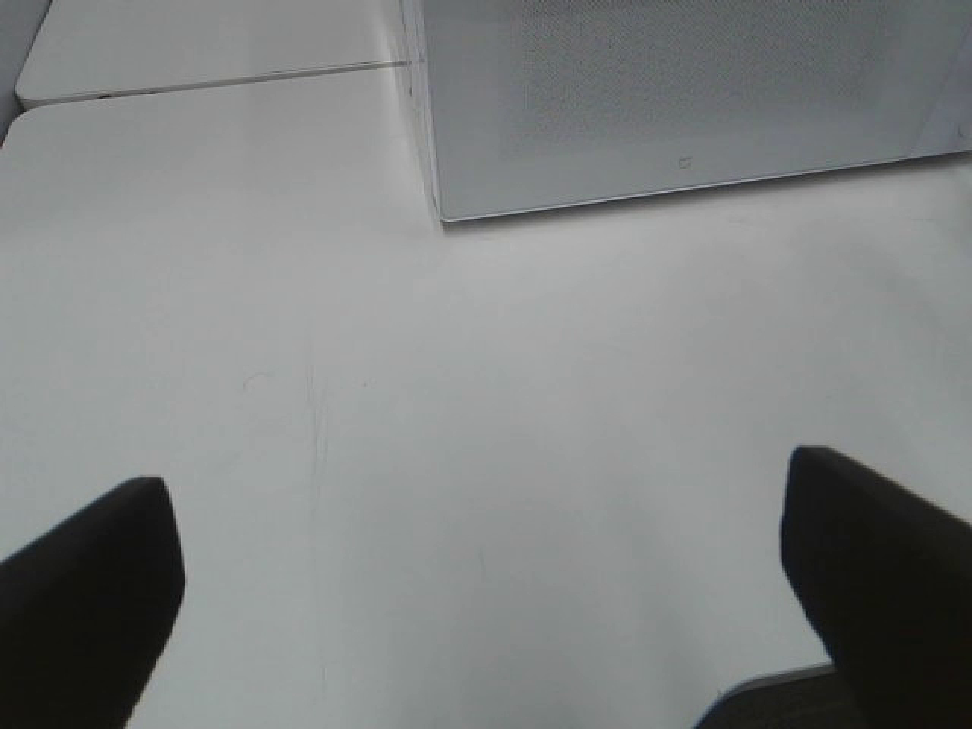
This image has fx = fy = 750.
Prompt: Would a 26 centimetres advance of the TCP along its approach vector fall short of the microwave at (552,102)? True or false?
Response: True

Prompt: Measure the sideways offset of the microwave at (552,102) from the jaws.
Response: 0.048 metres right

